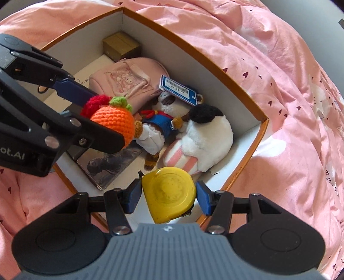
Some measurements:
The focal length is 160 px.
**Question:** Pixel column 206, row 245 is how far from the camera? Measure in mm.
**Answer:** 46 millimeters.

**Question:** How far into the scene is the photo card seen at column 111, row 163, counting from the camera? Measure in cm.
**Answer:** 21.9 centimeters.

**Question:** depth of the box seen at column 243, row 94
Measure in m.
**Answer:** 0.190 meters.

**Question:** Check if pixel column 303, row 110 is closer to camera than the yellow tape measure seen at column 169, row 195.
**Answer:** No.

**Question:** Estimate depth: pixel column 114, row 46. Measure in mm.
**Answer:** 229 millimeters.

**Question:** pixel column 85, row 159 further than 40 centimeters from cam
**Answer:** No.

